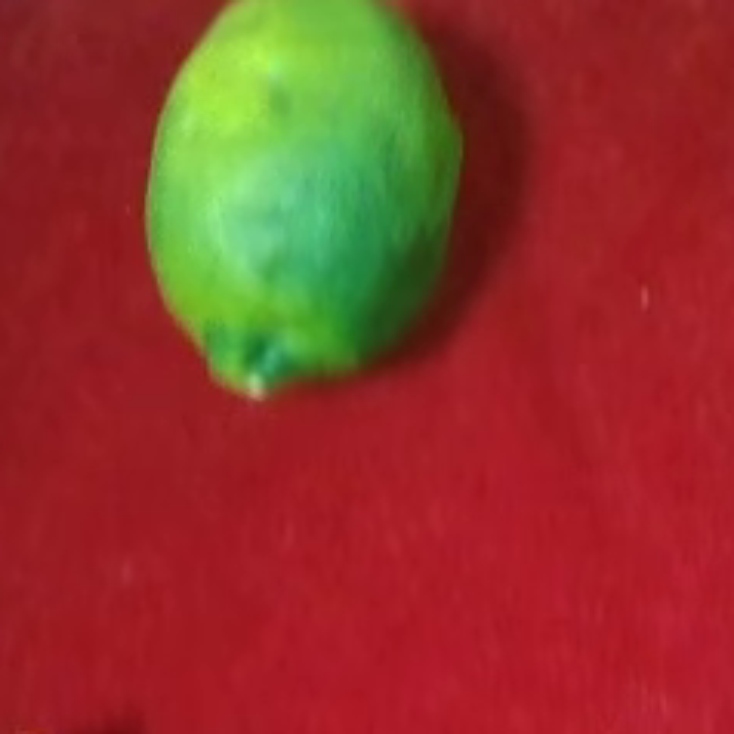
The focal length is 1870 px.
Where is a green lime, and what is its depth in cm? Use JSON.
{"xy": [303, 168], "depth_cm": 35.9}
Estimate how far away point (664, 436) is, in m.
0.395
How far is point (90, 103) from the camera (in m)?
0.434
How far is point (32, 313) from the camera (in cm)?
42.3
